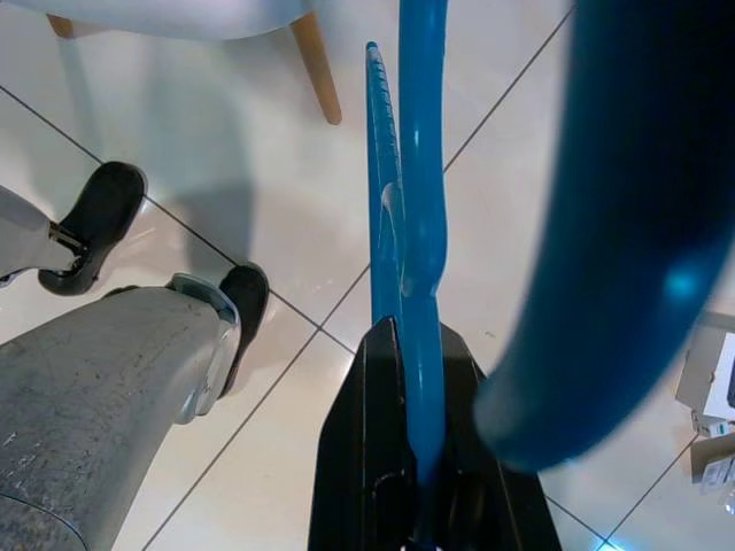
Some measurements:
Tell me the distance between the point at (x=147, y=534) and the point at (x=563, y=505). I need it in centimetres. 61.7 centimeters
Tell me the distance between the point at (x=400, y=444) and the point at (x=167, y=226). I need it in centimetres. 64.1 centimeters
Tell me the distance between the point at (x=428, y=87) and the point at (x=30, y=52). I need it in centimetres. 73.9 centimeters
